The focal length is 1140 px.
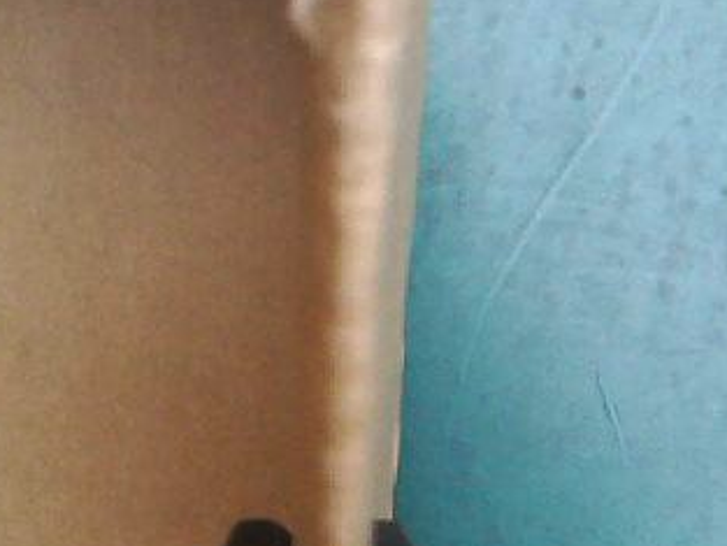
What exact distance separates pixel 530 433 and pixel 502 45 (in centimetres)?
7.1

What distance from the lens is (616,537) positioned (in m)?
0.21

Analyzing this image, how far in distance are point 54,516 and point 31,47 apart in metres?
0.08

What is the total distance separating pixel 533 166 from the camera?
0.21 metres

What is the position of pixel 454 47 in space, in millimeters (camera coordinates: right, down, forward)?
(16, -41, 213)

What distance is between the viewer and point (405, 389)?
0.21 metres

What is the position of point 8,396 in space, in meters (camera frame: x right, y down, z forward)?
(-0.062, 0.021, 0.196)

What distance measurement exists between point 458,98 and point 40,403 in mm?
93

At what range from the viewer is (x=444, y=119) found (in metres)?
0.21

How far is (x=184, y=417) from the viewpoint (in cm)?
19.5

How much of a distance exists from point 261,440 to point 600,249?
0.07 meters

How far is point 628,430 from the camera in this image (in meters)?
0.21

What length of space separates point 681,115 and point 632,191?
0.02 m

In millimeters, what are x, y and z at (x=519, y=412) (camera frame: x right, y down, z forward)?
(28, 25, 209)

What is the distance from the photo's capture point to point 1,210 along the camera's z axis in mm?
195

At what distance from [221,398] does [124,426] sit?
0.02 metres

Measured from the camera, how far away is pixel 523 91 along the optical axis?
21.1cm

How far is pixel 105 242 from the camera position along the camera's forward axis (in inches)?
7.65
